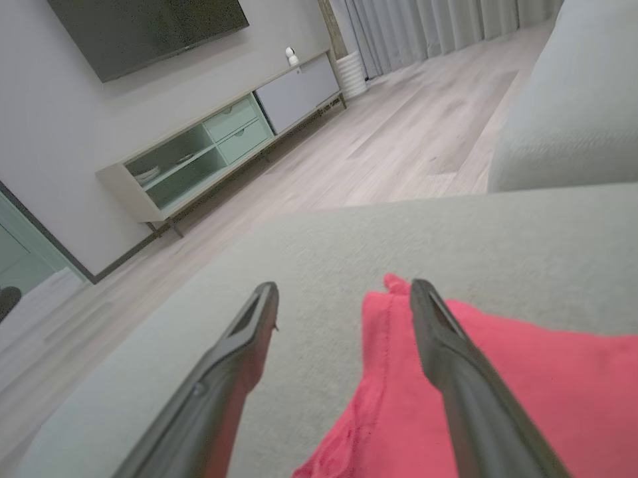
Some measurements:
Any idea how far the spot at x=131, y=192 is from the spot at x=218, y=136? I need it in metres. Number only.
0.61

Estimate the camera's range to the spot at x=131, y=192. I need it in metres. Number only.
1.93

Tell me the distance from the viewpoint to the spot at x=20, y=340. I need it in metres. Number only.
1.79

